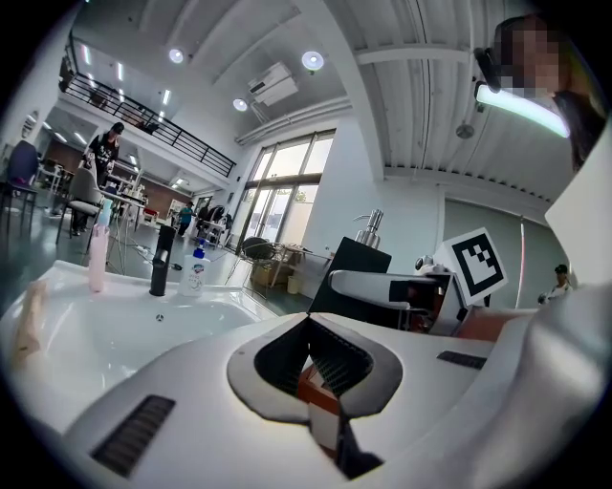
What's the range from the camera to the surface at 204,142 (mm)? about 4225 mm
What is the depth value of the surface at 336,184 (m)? about 2.827 m
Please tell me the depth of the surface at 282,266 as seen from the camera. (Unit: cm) about 239.7 cm
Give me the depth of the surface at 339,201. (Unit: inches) about 106.7 in
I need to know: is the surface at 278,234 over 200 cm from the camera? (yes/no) yes
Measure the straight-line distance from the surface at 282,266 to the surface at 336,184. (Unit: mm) about 1937 mm
